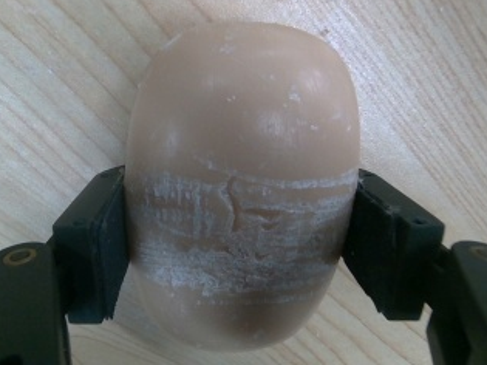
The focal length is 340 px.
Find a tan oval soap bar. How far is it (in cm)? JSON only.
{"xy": [243, 152], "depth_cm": 6.6}
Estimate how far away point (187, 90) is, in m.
0.065
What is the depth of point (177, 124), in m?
0.066
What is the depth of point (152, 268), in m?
0.080
